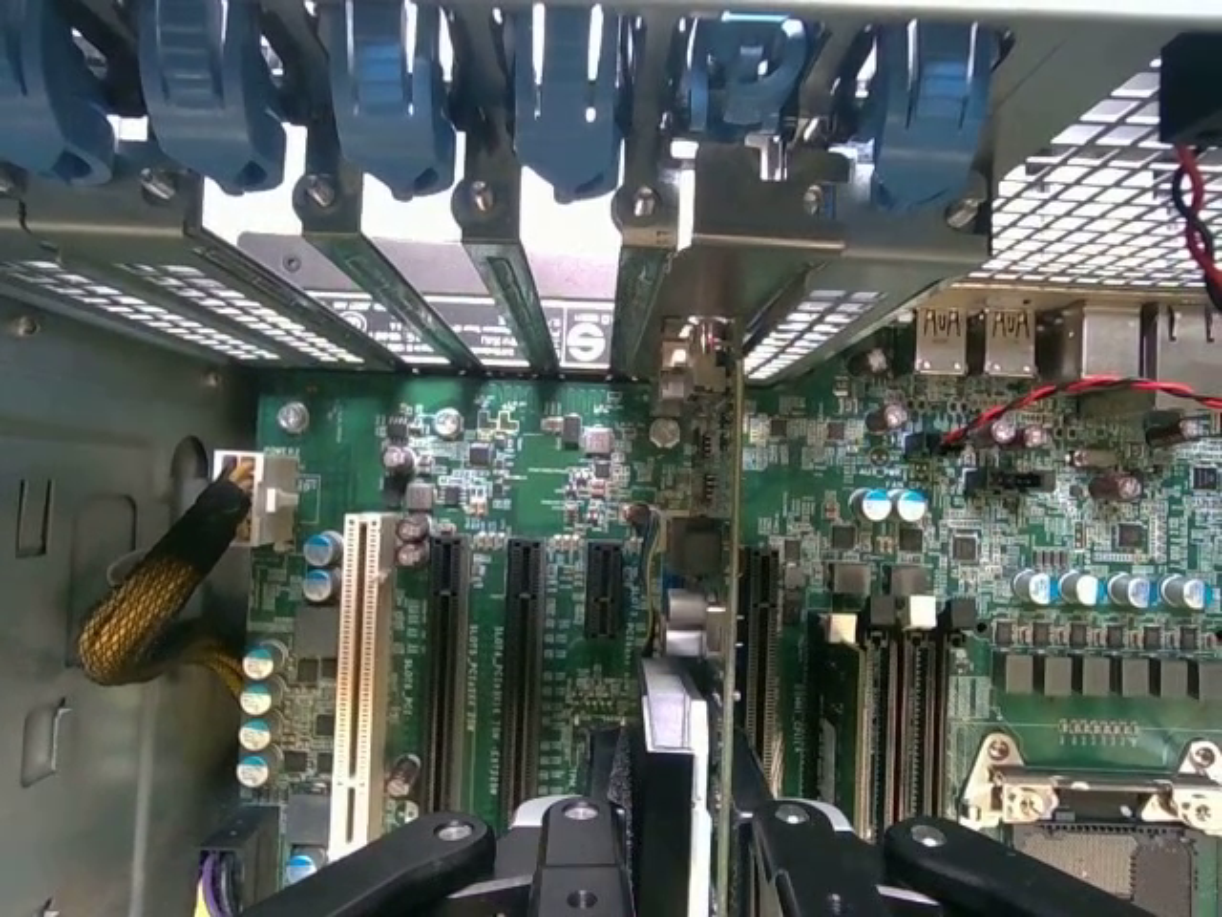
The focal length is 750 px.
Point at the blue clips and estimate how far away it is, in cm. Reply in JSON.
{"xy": [392, 94], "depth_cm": 8.0}
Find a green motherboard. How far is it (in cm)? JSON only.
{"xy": [554, 461], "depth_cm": 20.4}
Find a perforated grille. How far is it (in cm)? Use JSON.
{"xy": [1089, 180], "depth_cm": 11.7}
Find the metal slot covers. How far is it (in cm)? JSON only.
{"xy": [508, 289], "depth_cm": 12.0}
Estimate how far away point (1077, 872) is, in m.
0.199
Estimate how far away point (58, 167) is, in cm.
8.7
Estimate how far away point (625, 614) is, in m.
0.203
